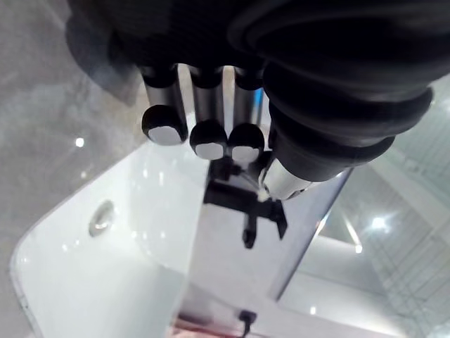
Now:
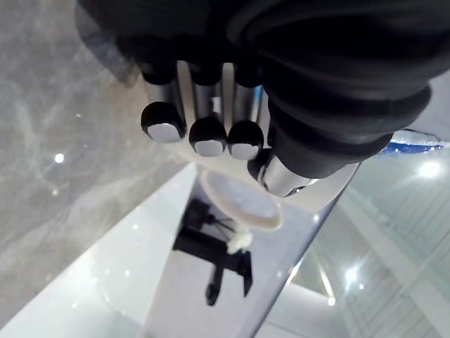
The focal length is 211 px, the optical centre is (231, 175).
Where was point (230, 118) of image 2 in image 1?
moved
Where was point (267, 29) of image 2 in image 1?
on the gripper
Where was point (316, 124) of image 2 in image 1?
on the gripper
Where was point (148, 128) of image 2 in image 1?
on the gripper
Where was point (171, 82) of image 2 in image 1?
on the gripper
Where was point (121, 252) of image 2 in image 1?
[157, 208]
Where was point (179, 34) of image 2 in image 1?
on the gripper
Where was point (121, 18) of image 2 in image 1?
on the gripper
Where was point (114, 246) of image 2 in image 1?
[149, 203]
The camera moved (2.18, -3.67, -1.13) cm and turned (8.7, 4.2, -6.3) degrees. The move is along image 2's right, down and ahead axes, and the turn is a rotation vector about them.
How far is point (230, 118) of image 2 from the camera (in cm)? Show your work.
Same point in image 1: it moved, so can't triangulate
Estimated depth ≈ 12.4 cm
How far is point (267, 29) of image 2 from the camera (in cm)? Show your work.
Same point in image 1: it moves with the camera, so can't triangulate
Estimated depth ≈ 5.4 cm
